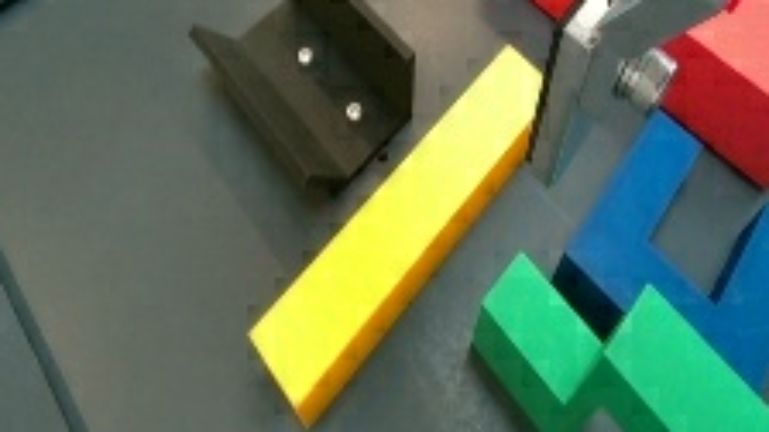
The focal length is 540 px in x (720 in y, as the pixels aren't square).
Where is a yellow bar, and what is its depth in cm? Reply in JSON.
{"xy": [320, 330], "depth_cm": 25.9}
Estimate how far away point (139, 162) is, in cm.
34.3
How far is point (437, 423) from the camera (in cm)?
27.6
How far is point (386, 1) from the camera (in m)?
0.404
